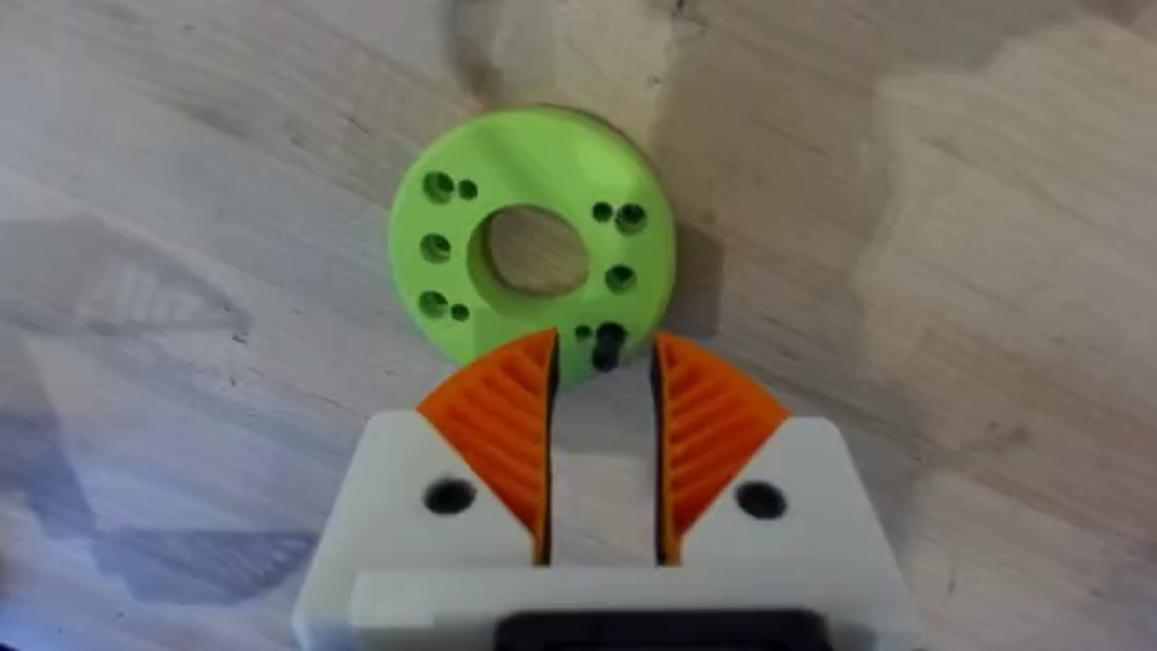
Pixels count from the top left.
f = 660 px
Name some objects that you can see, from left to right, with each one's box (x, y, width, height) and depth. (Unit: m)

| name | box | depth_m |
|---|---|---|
| green plastic ring | [389, 107, 285, 278] | 0.189 |
| black screw | [591, 322, 36, 51] | 0.210 |

